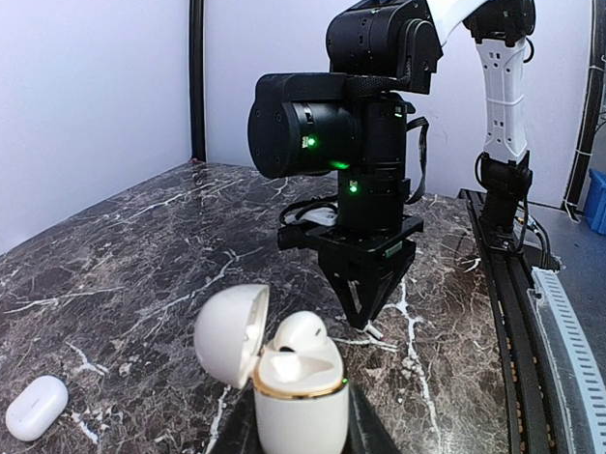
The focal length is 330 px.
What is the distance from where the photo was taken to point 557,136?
1.977 feet

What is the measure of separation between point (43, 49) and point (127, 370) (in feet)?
1.858

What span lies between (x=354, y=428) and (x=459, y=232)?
52.5 centimetres

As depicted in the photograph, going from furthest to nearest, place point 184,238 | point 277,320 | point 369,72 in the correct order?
point 184,238, point 277,320, point 369,72

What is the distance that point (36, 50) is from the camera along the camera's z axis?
1.290 feet

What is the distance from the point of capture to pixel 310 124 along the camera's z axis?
19.1 centimetres

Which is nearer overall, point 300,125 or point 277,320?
point 300,125

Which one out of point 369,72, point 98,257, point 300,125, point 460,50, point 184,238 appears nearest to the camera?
point 300,125

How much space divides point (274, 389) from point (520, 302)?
411mm

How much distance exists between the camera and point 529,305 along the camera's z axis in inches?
13.42

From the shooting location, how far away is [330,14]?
2.213ft

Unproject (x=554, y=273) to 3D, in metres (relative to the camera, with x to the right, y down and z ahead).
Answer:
(0.380, 0.071, 0.399)

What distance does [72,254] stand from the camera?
411 mm

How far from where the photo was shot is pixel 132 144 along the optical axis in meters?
0.688

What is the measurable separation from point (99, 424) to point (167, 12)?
0.875 m

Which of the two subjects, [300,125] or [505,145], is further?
[505,145]

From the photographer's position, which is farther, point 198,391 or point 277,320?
point 277,320

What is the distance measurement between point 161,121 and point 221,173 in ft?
0.729

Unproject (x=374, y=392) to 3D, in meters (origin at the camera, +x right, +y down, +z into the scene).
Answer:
(0.060, 0.138, 0.248)

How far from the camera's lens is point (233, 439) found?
0.063 meters

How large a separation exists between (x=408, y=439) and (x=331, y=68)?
0.295 meters

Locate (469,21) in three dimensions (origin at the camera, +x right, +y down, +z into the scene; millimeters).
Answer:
(216, -264, 334)

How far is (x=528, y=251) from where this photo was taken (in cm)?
46.6
